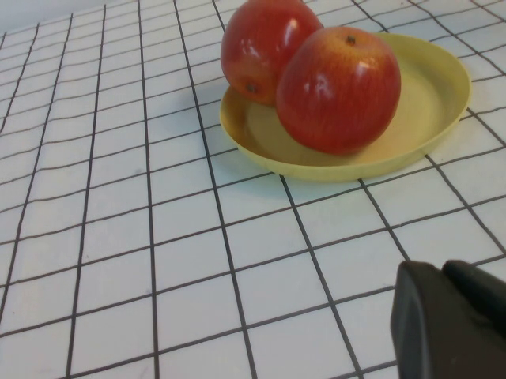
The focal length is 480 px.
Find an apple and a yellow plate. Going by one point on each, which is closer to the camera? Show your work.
Apple: at (337, 95), depth: about 28.8 cm
Yellow plate: at (436, 82), depth: about 36.7 cm
Comparison: 28.8 < 36.7
Answer: apple
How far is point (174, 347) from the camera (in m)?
0.255
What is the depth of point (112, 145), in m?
0.408
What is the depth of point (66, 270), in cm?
31.1
